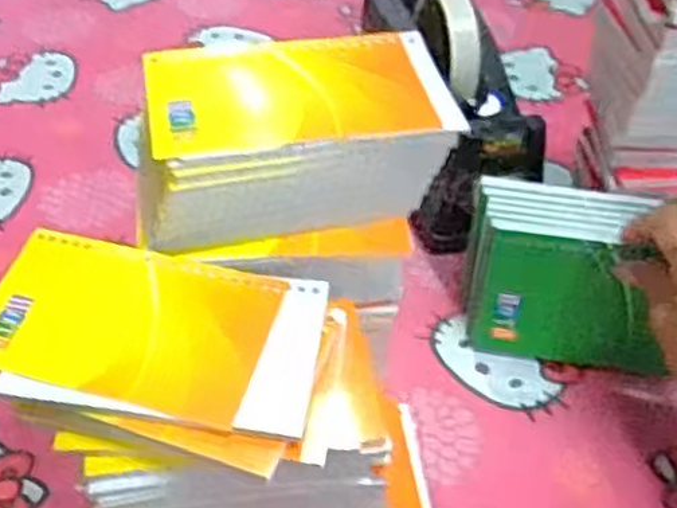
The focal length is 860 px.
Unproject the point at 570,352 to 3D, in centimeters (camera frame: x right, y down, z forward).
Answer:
(13.4, 5.8, 51.4)

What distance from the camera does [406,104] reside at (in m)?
0.40

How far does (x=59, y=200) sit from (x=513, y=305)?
32.2 centimetres

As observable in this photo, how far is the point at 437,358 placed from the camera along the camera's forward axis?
517mm

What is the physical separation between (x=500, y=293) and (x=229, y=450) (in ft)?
0.73

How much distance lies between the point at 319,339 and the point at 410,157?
3.74 inches

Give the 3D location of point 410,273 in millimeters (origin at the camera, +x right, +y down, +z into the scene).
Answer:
(46, 13, 566)

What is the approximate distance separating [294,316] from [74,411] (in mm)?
103

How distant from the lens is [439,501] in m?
0.45

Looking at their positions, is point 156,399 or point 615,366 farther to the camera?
point 615,366

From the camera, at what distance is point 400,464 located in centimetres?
45.2

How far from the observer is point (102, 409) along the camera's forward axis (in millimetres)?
346

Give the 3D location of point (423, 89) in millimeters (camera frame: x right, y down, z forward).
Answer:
(39, -77, 409)

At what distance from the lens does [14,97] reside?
693 millimetres

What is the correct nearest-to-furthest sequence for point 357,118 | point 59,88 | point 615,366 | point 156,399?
point 156,399 → point 357,118 → point 615,366 → point 59,88

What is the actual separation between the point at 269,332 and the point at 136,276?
0.228ft

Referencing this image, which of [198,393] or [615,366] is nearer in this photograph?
[198,393]

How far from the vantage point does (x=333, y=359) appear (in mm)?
387

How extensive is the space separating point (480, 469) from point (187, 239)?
201mm

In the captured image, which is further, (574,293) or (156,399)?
(574,293)

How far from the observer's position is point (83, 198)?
1.981ft

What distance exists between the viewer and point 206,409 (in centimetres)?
34.8

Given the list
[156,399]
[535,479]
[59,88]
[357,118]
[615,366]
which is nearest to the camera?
[156,399]
